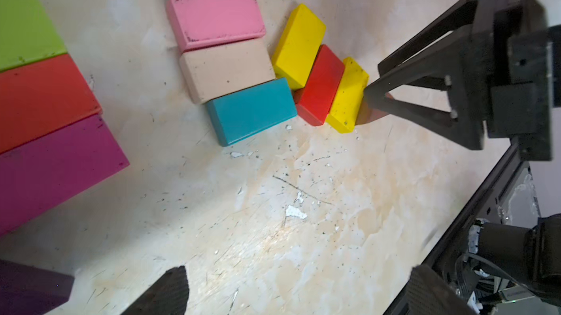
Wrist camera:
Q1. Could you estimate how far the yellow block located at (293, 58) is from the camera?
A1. 0.206 meters.

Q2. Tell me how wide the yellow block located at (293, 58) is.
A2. 0.033 meters.

